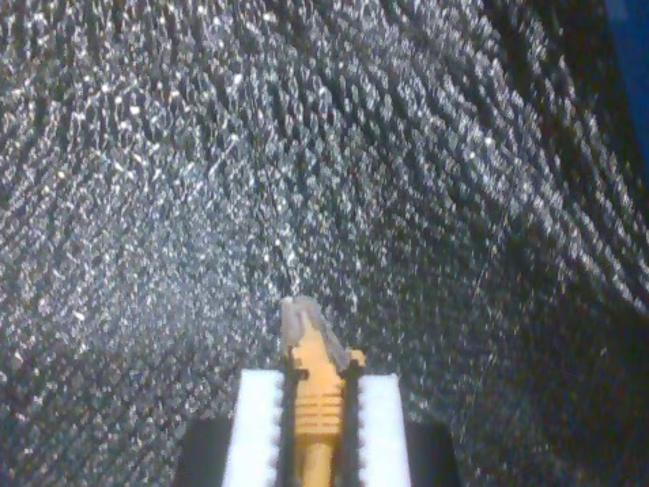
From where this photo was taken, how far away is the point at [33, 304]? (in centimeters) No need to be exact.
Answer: 36 cm
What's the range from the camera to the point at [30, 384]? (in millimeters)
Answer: 353 mm
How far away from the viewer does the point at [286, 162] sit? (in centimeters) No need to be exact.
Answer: 40 cm
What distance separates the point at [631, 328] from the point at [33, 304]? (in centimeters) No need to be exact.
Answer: 29 cm
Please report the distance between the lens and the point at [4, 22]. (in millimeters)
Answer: 390 mm
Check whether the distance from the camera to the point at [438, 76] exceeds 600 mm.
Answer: no
